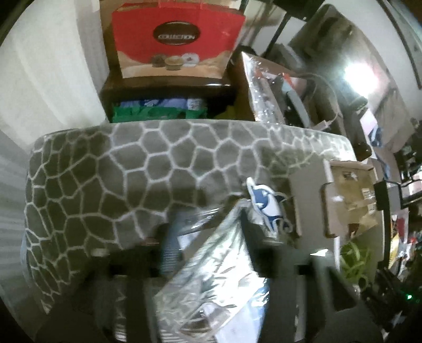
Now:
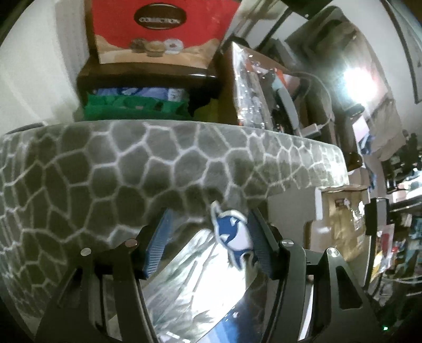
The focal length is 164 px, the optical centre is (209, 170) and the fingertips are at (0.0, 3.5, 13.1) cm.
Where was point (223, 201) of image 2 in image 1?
[255, 177]
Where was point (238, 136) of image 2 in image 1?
[260, 129]
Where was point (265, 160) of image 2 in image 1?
[283, 148]
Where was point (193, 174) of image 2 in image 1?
[229, 158]
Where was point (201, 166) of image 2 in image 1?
[235, 153]
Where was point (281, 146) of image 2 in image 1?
[294, 136]
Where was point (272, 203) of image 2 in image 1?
[292, 180]
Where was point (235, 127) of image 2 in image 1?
[257, 123]
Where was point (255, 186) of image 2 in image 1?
[278, 167]
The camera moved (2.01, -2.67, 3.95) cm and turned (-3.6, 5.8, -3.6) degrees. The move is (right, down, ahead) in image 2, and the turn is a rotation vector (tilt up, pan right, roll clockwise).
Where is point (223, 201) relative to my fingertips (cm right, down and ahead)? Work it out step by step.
Same point in image 1: (255, 177)
Lens distortion: small
Corrected for the turn = (255, 177) rotated by (3.6, -5.8, 3.6) degrees = (237, 169)
Parallax in y = 169 - 201 = -32 px
Pixels from centre = 169 - 170 = -1 px
Depth = (focal length * move down - pixels from centre * move ahead) / parallax = (164 * (-2.67) - (-1) * 3.95) / (-32) = (-437.88 - (-3.95)) / (-32) = -433.93 / (-32) = 13.6 cm
Right of the camera = (x - centre x) * depth / focal length = (223 - 209) * 13.6 / 164 = 1.2 cm
Down from the camera = (y - centre y) * depth / focal length = (201 - 170) * 13.6 / 164 = 2.6 cm
From the fingertips = (right, down, depth) - fingertips = (1.2, 2.6, 13.6) - (0.0, 3.5, 13.1) = (1.2, -0.9, 0.5) cm
If I closed now, would that point be between the fingertips? maybe
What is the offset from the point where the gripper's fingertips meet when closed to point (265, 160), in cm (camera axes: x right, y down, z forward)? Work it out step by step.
Same point in image 1: (283, 148)
Lens distortion: too large to triangulate
Estimated depth ~ 17.0 cm
Right of the camera ~ 6.1 cm
Down from the camera ~ -1.1 cm
From the fingertips = (right, down, depth) - fingertips = (6.1, -1.1, 17.0) - (0.0, 3.5, 13.1) = (6.1, -4.6, 3.9) cm
If I closed now, would that point be between the fingertips? no
